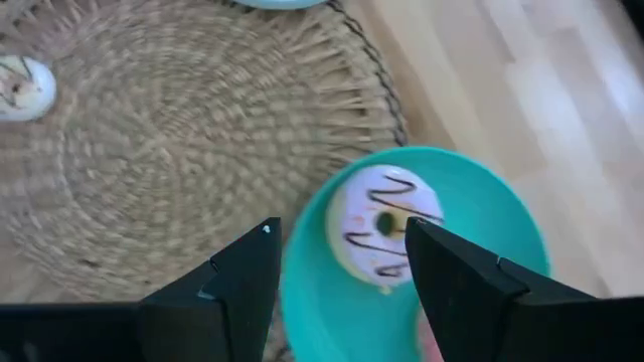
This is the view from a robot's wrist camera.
If the two vertical halves of the frame changed places, would the part of the green plate seen at <493, 206> be found to the right of the centre line?
A: no
B: yes
Answer: A
If the robot shifts sideways to the camera's right, does it go toward or away from the green plate seen at <493, 206>?
A: away from
B: toward
Answer: B
